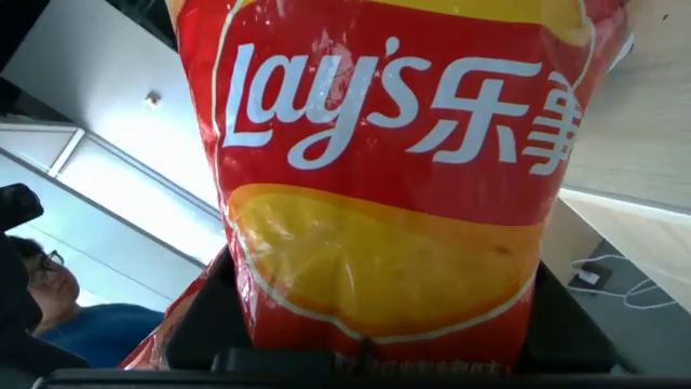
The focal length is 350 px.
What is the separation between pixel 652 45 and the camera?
262 millimetres
